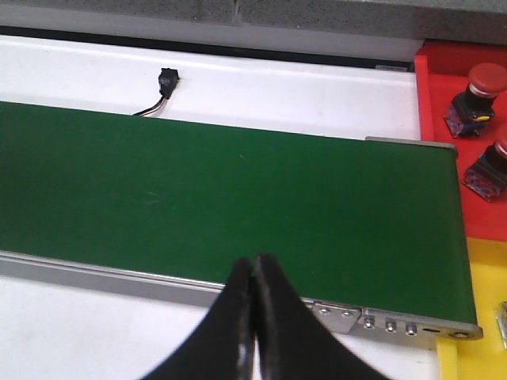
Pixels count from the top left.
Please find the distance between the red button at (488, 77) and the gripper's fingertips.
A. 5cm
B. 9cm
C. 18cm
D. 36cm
D

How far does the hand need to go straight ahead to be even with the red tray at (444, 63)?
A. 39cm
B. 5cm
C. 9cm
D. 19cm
A

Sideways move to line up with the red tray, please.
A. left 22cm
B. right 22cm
B

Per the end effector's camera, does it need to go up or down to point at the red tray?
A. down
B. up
B

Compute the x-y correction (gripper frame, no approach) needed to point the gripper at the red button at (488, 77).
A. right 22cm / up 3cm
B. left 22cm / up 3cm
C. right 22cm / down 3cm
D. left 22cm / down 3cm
A

